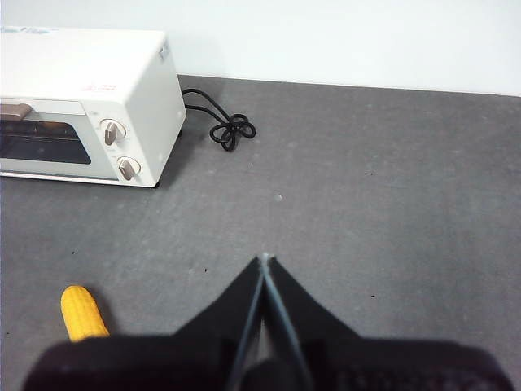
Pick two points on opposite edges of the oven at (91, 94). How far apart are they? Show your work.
True size ≈ 25.8 cm
Edge pixels: (90, 182), (93, 29)
Apparent size = √((93 − 90)² + (182 − 29)²) = 153 px
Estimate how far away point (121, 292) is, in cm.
53.5
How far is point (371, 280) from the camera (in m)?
0.54
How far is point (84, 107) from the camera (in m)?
0.51
